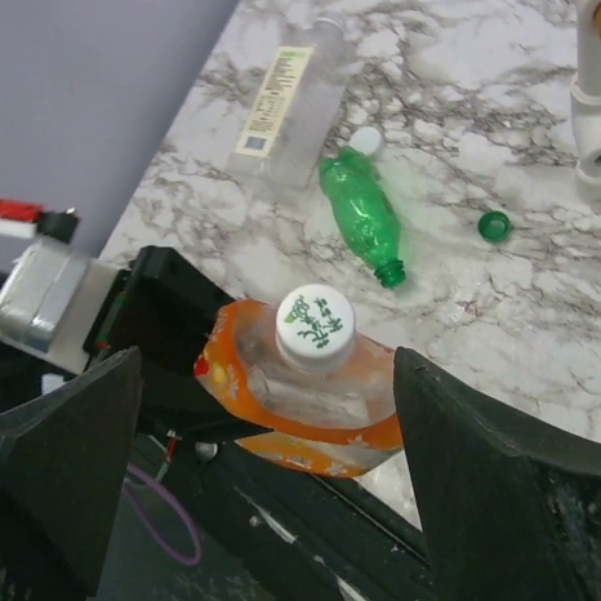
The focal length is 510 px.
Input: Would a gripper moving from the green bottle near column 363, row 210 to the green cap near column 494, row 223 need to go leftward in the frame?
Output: no
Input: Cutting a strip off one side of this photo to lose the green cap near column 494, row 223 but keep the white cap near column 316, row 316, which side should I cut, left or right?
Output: right
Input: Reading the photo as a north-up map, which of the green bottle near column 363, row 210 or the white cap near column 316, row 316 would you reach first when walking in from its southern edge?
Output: the white cap
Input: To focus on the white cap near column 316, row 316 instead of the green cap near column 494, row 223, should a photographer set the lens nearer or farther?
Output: nearer
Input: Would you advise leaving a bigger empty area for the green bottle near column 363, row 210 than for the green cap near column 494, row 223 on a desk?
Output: yes
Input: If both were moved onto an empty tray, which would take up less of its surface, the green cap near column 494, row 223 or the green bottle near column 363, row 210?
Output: the green cap
